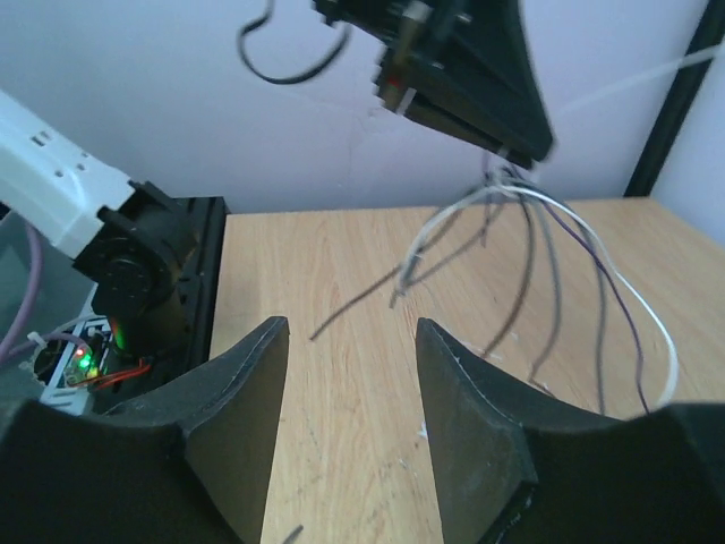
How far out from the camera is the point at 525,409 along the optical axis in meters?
0.07

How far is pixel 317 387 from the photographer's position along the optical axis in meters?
0.41

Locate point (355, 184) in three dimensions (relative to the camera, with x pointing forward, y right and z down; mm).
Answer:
(719, -16, -146)

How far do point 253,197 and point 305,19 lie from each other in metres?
0.27

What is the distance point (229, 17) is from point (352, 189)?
29.3 centimetres

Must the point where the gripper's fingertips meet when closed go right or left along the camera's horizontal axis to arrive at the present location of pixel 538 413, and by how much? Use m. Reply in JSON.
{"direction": "right", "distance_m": 0.033}

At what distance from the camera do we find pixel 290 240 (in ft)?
1.98

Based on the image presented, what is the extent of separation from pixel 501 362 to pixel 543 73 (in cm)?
47.1

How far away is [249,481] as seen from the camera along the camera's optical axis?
4.04 inches

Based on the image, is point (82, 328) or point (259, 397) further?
point (82, 328)

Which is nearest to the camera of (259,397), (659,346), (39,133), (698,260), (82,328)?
(259,397)

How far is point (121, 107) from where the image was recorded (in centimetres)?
58.8

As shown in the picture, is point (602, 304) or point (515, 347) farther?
point (602, 304)

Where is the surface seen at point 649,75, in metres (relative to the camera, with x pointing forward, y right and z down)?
(0.699, 0.452, -0.317)

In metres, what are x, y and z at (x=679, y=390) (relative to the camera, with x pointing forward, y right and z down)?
(0.420, 0.300, 0.111)

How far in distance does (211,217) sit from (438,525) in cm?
49.6

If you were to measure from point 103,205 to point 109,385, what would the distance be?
0.16 meters

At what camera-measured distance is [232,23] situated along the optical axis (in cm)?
55.4

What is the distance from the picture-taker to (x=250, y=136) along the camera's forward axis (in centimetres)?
64.4

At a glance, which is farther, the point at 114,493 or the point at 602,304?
the point at 602,304

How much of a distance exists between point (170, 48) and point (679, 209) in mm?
815

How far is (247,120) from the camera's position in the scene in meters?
0.63

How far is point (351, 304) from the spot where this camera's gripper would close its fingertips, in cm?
35.4

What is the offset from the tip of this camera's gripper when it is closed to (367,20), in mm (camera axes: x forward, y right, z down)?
(79, 7, -149)

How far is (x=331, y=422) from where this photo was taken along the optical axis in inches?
14.87

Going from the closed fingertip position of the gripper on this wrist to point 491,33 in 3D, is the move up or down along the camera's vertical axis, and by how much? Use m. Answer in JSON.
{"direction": "up", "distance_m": 0.138}

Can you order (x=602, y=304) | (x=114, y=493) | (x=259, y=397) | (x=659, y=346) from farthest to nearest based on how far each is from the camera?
(x=602, y=304), (x=659, y=346), (x=259, y=397), (x=114, y=493)
